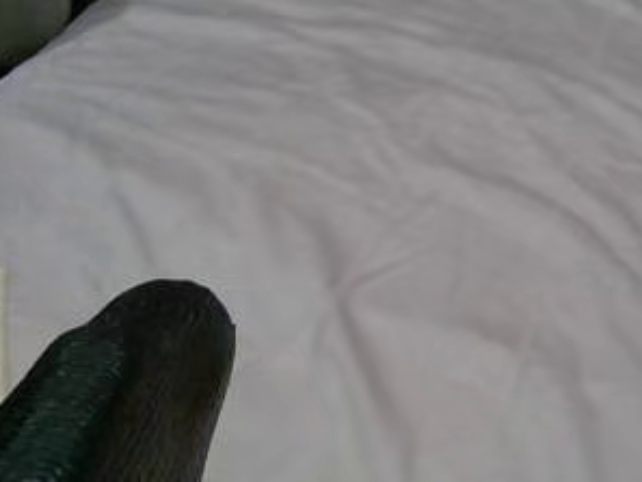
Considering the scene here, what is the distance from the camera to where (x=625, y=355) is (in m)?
0.479

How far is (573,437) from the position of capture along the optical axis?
0.434 metres

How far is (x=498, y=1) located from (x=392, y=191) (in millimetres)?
334

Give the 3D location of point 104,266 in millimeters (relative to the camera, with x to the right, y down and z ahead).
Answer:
(-124, 15, 534)

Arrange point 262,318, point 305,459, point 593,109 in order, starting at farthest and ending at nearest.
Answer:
1. point 593,109
2. point 262,318
3. point 305,459

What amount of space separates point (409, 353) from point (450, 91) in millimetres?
292

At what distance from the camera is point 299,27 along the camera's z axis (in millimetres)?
790

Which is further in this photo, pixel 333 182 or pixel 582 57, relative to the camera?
pixel 582 57

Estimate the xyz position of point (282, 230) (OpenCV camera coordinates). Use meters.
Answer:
(-0.023, -0.007, 0.560)

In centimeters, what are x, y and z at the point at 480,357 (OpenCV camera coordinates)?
(8.8, 6.4, 47.7)

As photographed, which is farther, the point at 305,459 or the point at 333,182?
the point at 333,182

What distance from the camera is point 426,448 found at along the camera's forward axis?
429 millimetres

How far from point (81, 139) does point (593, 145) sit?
373 millimetres

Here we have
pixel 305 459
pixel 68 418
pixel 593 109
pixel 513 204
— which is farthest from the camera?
pixel 593 109

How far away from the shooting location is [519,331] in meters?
0.492

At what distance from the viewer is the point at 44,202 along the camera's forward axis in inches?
23.09

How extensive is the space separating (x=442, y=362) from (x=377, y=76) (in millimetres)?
317

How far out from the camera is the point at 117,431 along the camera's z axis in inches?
2.85

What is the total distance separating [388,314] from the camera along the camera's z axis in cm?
50.1

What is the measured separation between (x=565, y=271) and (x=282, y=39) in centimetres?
35.4

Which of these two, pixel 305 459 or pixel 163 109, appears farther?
pixel 163 109

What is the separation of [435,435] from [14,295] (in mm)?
252

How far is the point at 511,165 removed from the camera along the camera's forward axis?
623 mm
